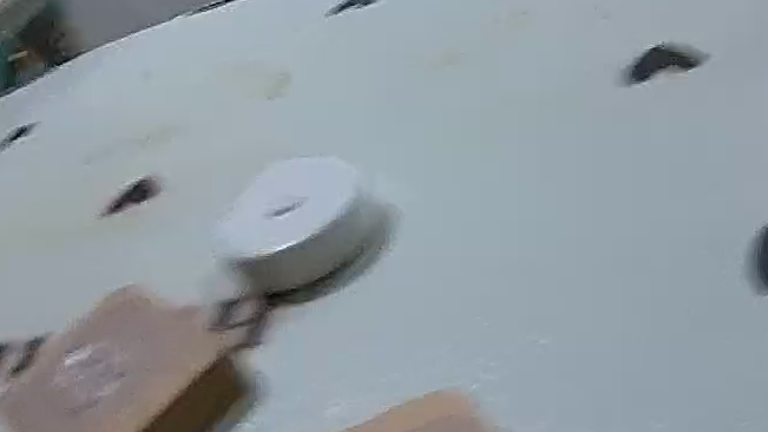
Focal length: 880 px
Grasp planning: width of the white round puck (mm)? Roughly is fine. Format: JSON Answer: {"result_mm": 48}
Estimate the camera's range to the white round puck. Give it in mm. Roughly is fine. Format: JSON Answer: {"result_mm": 262}
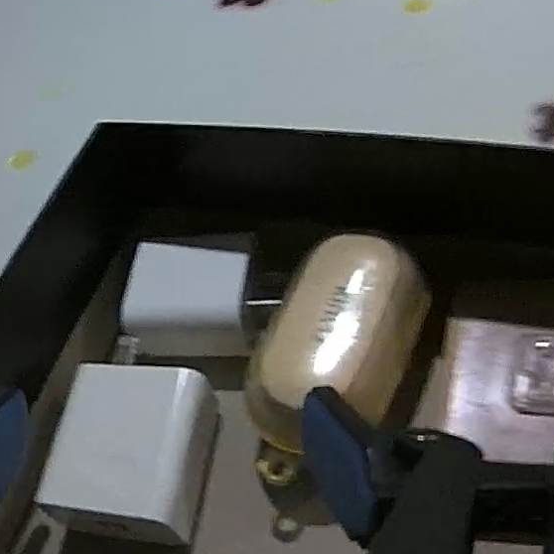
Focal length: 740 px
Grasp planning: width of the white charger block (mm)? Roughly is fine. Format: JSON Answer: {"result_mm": 48}
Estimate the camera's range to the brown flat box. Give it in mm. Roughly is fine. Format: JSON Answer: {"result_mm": 188}
